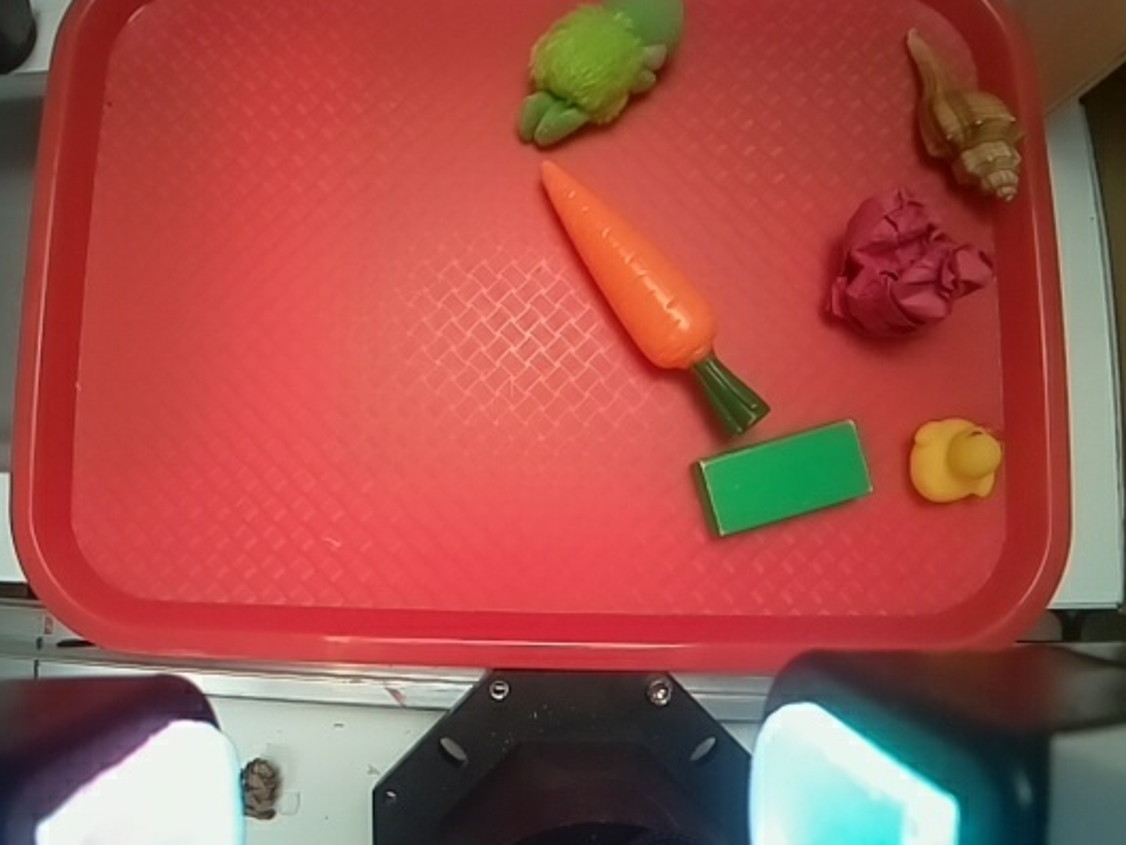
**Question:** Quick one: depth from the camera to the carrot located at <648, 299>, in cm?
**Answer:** Depth: 25.5 cm.

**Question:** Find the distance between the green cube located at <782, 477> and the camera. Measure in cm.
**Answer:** Approximately 25.8 cm.

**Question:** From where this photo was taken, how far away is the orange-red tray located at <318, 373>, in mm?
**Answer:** That's 281 mm.

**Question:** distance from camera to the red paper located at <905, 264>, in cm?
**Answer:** The camera is 24.5 cm from the red paper located at <905, 264>.

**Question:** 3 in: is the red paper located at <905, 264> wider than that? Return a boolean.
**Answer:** False

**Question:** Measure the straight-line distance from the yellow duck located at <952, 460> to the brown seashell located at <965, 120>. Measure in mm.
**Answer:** Roughly 132 mm in a straight line.

